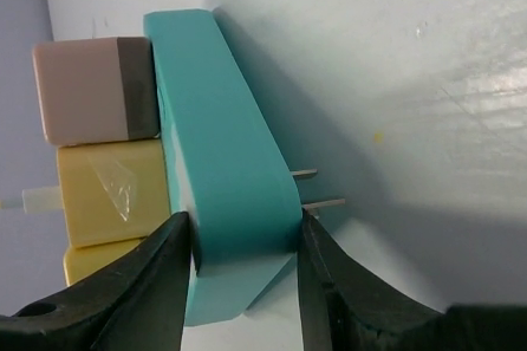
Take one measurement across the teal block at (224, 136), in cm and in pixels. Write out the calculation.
Real size ≈ 12.4 cm
Edge pixels: (207, 12), (249, 306)
Size in pixels = √((249 − 207)² + (306 − 12)²) = 297 px
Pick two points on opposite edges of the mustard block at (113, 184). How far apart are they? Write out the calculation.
Real size ≈ 4.0 cm
Edge pixels: (108, 143), (120, 240)
Size in pixels = √((120 − 108)² + (240 − 143)²) = 98 px
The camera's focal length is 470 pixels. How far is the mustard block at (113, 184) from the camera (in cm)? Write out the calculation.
Depth = focal length × real size ÷ size in pixels = 470 × 4.0 ÷ 98 = 19.2 cm
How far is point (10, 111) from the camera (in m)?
0.631
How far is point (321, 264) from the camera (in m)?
0.101
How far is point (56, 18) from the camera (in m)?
0.594
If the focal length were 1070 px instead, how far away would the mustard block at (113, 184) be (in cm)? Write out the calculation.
Depth = focal length × real size ÷ size in pixels = 1070 × 4.0 ÷ 98 = 43.7 cm
